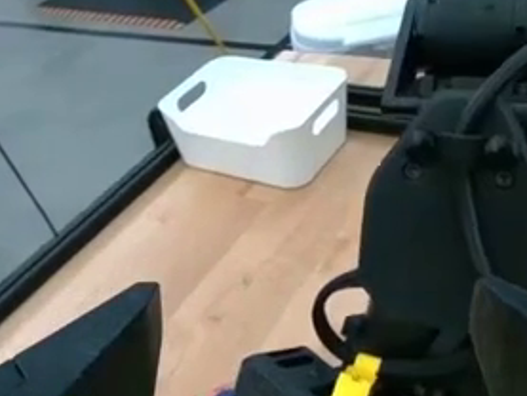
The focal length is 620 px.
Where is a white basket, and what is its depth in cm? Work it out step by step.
Position in the image: (255, 111)
Edge pixels: (161, 113), (345, 130)
Size in the image = √((345 − 161)² + (130 − 113)²) = 185 px
Physical size ≈ 21.5 cm
Depth = focal length × physical size ÷ size in the image = 620 × 21.5 ÷ 185 = 72.1 cm
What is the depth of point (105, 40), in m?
3.47
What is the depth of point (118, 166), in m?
2.42
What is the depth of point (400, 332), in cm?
27.0
